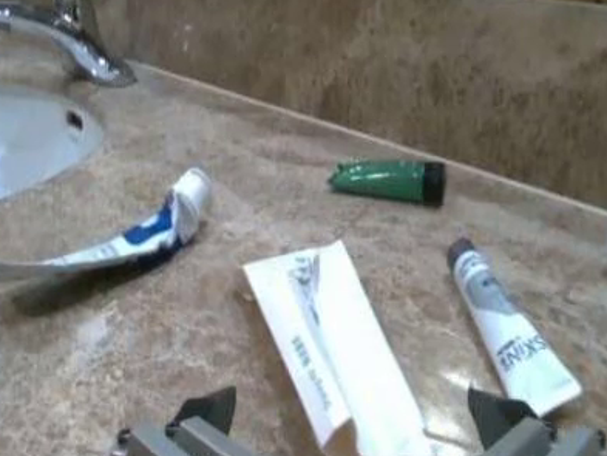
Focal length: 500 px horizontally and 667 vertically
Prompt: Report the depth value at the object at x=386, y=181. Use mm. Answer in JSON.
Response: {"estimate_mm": 431}

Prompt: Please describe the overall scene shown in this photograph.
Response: The photograph shows a brownish, stone-patterned counter beside a white sink with a shiny metal faucet. Several tubes and a flat white packet lie on the counter, including a green tube with a black cap and a rolled, partly used white and blue tube. The dark tips of a gripper are visible along the lower edge.

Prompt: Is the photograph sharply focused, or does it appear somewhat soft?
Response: The photograph appears somewhat soft, with little fine detail visible.

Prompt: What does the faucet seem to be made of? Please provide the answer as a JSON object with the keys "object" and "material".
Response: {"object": "faucet", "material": "metal"}

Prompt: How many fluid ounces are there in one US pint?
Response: 16 US fluid ounces

